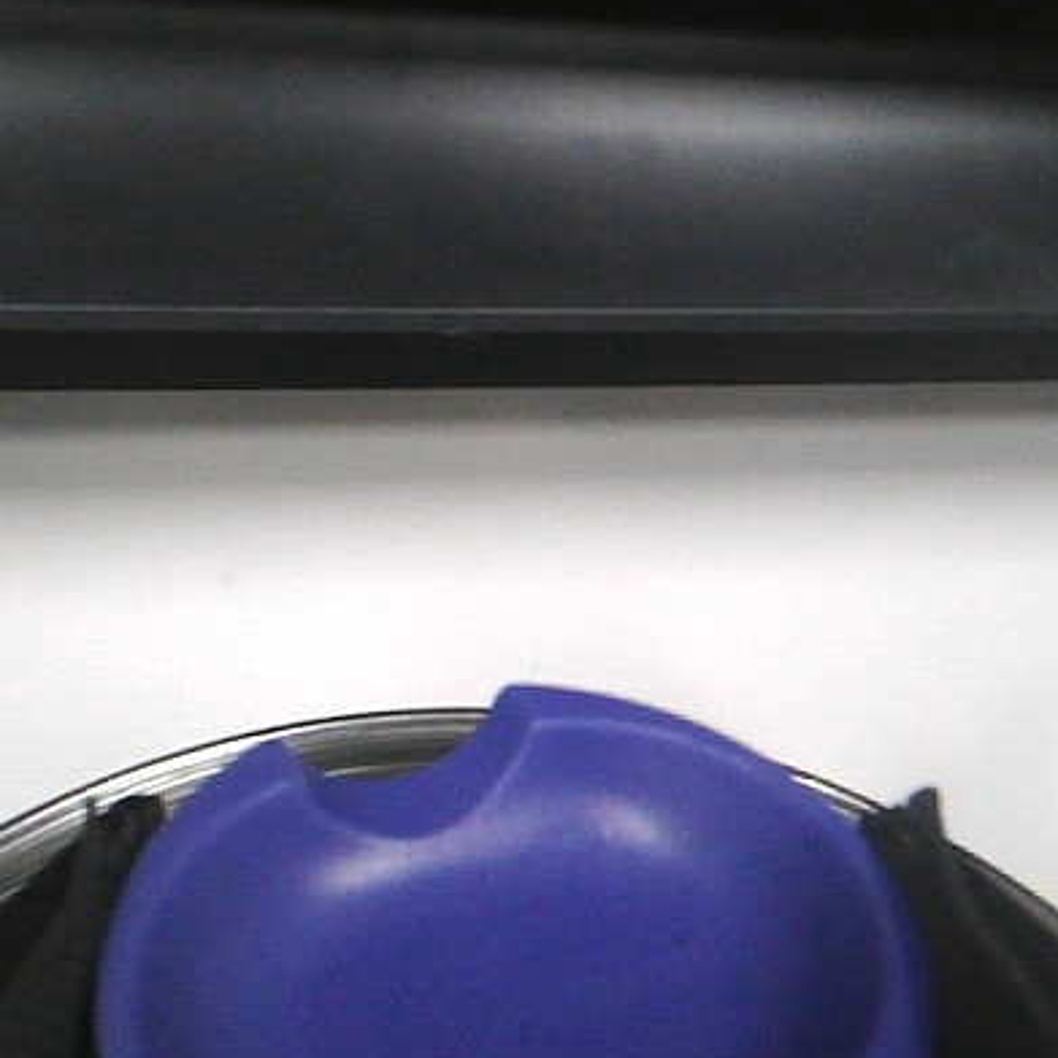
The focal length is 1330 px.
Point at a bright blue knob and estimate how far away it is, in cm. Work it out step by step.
Location: (583, 970)
Edge pixels: (106, 953), (921, 953)
Size in the image = 921 − 106 = 815 px
Physical size ≈ 5.5 cm
Distance from the camera = focal length × physical size ÷ size in the image = 1330 × 5.5 ÷ 815 = 9.0 cm
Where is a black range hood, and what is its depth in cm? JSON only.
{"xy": [558, 152], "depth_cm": 38.9}
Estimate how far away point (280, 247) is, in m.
0.363
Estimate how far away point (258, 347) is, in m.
0.346
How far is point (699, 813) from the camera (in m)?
0.103
